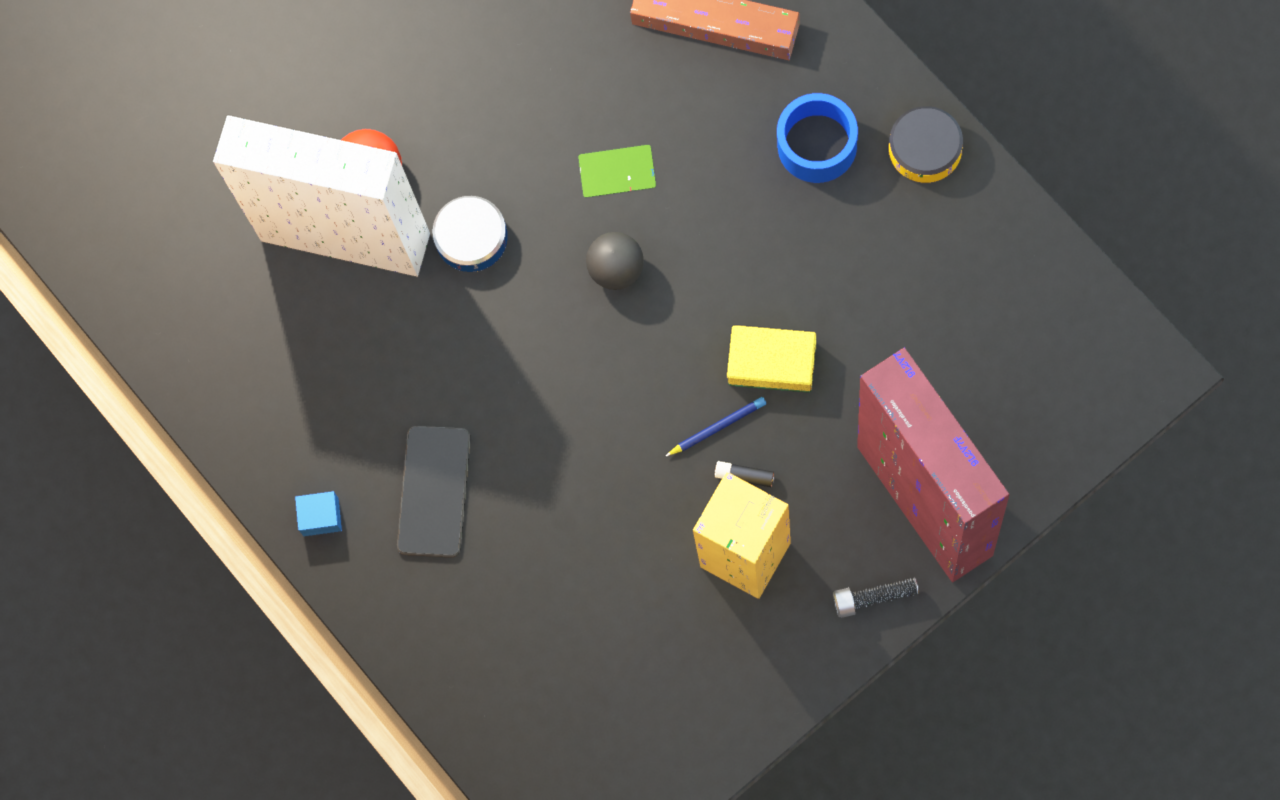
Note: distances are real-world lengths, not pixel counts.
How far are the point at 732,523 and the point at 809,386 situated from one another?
10.60 inches

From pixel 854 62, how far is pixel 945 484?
665 mm

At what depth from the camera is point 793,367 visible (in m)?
3.214

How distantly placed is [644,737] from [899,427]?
1.621 ft

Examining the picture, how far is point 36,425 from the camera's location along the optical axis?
165.82 inches

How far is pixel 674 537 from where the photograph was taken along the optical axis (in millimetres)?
3207

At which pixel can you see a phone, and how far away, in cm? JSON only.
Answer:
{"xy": [433, 491], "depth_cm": 323.1}

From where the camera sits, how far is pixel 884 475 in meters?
3.164

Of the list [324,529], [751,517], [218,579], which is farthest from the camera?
[218,579]

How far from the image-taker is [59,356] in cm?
280.0

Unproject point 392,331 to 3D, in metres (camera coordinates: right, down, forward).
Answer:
(-0.289, -0.080, 3.294)

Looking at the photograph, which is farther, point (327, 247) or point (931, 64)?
point (931, 64)

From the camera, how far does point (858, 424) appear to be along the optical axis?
10.244ft

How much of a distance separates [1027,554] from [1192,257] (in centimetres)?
51.3

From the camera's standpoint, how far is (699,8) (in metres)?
3.338

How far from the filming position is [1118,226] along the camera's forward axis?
418.7 centimetres

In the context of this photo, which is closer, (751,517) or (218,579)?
(751,517)

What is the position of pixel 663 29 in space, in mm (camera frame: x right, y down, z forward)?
(28, -441, 3365)
